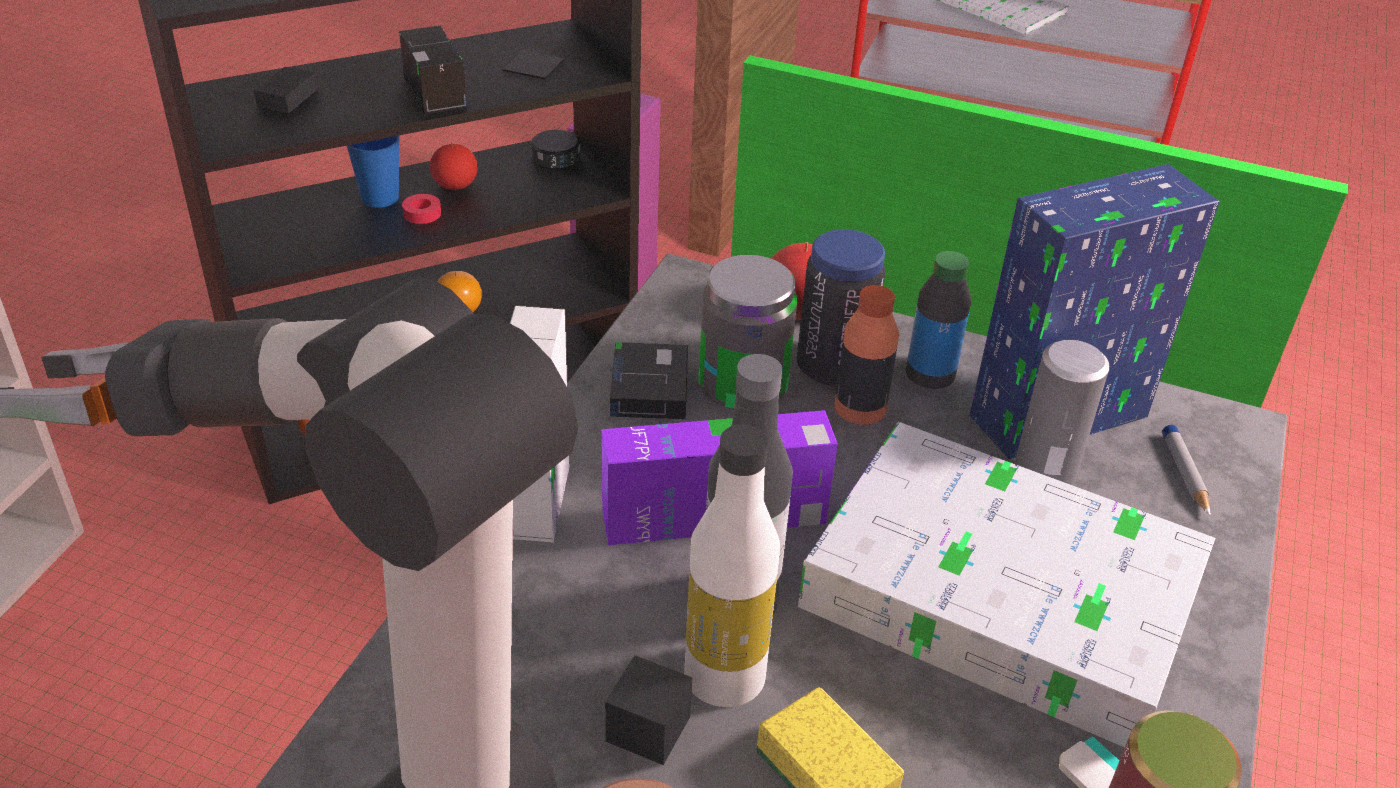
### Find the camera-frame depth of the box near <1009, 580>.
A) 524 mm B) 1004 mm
B) 1004 mm

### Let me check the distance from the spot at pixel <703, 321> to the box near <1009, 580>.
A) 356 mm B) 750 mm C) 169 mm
A) 356 mm

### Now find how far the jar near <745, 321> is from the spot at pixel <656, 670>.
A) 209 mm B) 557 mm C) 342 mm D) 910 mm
C) 342 mm

